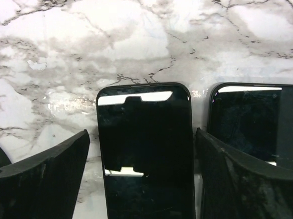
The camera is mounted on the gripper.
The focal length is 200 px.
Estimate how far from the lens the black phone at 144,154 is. about 0.150 meters
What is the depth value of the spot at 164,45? about 0.147 meters
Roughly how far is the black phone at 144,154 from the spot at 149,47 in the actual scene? about 0.081 meters
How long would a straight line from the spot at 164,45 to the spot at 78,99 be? about 0.080 meters
